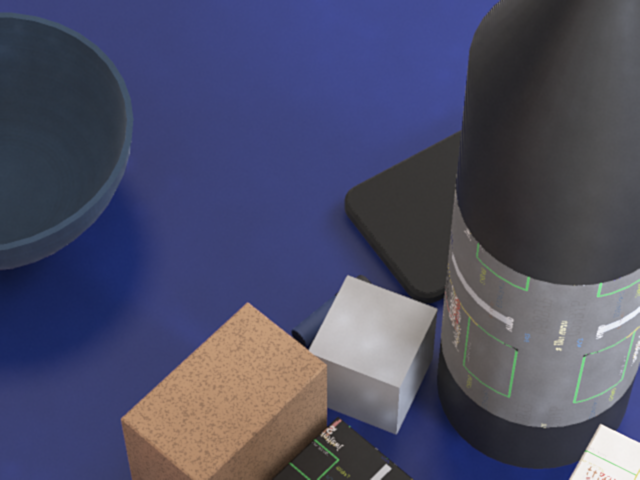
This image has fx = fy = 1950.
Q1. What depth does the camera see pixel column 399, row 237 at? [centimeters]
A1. 92.6 centimetres.

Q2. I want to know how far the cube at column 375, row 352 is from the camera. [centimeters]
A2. 85.1 centimetres.

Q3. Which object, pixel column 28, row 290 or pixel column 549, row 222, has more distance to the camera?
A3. Pixel column 28, row 290.

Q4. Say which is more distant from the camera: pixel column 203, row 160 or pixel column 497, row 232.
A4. Pixel column 203, row 160.

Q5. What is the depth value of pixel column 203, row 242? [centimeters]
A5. 93.4 centimetres.

